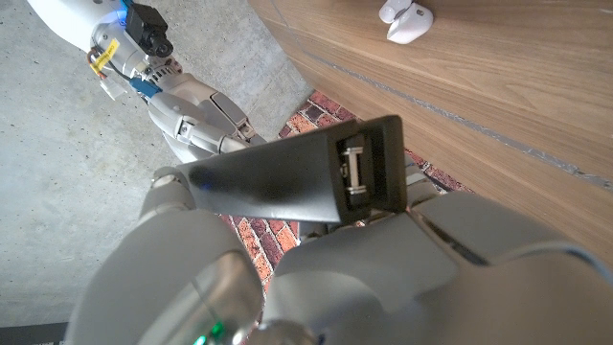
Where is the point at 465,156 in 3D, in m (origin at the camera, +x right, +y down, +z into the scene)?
(0.321, -0.038, 0.418)

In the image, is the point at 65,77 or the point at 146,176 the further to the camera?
the point at 146,176

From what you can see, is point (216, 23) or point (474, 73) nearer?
point (474, 73)

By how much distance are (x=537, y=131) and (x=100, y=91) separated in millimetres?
1007

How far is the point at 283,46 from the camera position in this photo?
0.824 m

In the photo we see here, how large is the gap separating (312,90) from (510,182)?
0.854 meters

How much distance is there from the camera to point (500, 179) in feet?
1.279

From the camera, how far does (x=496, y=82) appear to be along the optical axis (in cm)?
24.4

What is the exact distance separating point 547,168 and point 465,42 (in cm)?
19.9

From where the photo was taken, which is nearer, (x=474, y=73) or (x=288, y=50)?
(x=474, y=73)

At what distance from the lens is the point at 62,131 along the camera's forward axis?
0.658m

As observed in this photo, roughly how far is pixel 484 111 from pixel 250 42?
2.593 ft

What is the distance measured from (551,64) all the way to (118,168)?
42.61 inches

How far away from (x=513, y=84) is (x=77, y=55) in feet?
3.130

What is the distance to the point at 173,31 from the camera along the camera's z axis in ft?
2.254

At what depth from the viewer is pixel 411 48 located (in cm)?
30.6

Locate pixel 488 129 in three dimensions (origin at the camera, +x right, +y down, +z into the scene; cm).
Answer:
(27.4, -6.4, 31.2)

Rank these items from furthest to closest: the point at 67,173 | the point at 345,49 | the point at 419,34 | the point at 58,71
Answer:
1. the point at 67,173
2. the point at 58,71
3. the point at 345,49
4. the point at 419,34

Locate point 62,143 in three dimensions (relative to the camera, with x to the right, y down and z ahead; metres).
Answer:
(-0.751, -0.099, 0.672)

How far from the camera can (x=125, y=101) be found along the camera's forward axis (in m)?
0.704

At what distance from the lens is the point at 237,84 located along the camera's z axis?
2.848 feet

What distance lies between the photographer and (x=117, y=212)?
0.865m

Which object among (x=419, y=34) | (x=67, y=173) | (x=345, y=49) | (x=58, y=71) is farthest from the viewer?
(x=67, y=173)
